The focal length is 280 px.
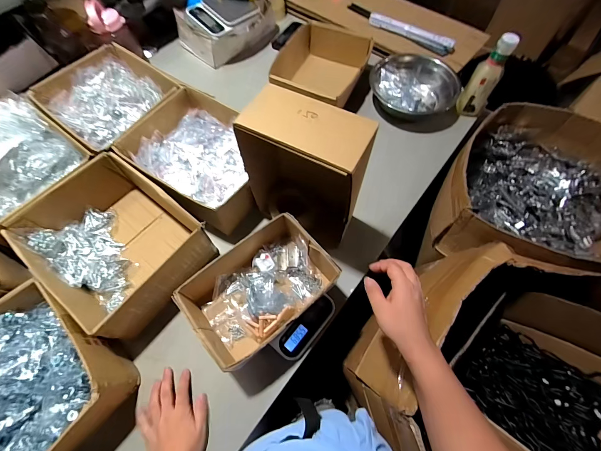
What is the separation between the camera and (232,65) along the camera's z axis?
0.971m

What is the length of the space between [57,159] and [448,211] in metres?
0.977

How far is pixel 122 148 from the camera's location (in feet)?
2.142

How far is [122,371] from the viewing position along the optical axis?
50.9 cm

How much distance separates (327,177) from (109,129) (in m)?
0.632

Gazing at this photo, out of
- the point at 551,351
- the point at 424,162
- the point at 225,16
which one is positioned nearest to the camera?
the point at 551,351

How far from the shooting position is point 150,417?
494 millimetres

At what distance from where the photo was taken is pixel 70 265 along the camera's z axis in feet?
1.924

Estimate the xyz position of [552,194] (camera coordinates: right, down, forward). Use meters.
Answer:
(0.749, -0.093, 0.835)

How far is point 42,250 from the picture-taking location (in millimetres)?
568

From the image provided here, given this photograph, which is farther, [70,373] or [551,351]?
[551,351]

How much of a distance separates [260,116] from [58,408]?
1.779ft

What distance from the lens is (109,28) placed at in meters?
0.808

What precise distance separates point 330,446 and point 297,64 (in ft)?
3.218

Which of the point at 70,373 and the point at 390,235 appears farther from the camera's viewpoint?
the point at 390,235

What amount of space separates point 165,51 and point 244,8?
0.316 meters

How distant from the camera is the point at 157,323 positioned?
0.589m

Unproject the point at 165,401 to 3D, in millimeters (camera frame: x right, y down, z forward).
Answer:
(-242, 315, 504)

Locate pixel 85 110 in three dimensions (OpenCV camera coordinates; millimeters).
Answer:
(-600, -322, 784)

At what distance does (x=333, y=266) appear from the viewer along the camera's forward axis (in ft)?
1.665

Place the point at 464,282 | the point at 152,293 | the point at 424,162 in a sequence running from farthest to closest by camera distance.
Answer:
the point at 424,162, the point at 152,293, the point at 464,282

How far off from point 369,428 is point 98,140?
92.2 cm

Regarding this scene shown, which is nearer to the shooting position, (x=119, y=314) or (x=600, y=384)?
(x=119, y=314)
